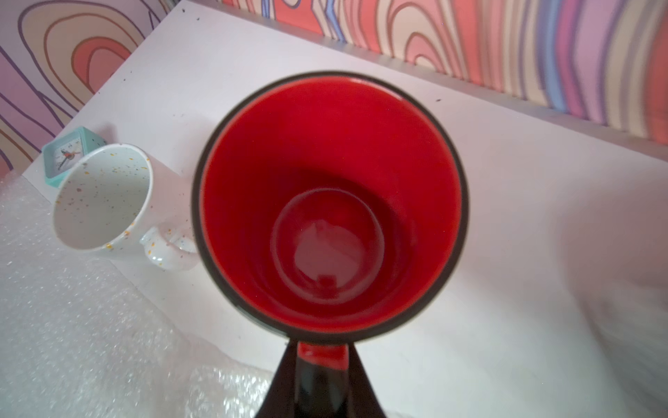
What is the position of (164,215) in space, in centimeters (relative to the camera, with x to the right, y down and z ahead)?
(-13.4, 0.5, 19.5)

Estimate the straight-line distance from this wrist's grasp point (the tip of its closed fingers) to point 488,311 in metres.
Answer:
0.187

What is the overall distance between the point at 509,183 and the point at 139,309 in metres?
0.406

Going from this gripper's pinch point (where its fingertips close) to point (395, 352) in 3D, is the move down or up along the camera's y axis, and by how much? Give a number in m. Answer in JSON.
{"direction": "down", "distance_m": 0.068}

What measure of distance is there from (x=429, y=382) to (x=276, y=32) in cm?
45.0

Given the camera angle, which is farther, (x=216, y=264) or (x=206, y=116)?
(x=206, y=116)

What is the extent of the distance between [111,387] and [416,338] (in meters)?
0.291

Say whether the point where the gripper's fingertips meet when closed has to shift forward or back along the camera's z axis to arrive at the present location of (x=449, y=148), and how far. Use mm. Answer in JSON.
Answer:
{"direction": "back", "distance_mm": 18}

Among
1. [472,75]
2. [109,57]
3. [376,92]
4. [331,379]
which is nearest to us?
[331,379]

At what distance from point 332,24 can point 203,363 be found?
42.2 cm

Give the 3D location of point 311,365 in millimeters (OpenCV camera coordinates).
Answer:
(-4, 43, 68)

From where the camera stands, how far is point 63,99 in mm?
373

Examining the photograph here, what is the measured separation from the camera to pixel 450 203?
0.078m

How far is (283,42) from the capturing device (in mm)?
348

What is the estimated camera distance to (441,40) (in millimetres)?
281

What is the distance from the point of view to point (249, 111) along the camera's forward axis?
0.087 m

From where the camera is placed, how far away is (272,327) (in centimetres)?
6.2

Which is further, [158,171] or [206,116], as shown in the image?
[206,116]

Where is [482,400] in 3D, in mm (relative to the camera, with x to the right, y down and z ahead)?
(127, 144, 190)

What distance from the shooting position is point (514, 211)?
0.233 m

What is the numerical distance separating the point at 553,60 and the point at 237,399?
435mm

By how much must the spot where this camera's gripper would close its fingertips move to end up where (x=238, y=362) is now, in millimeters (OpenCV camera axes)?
(-81, 83, 123)

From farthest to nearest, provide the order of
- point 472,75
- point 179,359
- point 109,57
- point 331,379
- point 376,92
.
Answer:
1. point 109,57
2. point 472,75
3. point 179,359
4. point 376,92
5. point 331,379

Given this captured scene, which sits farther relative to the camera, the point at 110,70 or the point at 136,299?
the point at 110,70

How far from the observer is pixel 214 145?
0.081 metres

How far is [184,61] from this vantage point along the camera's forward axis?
36.0cm

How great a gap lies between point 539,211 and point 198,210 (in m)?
0.297
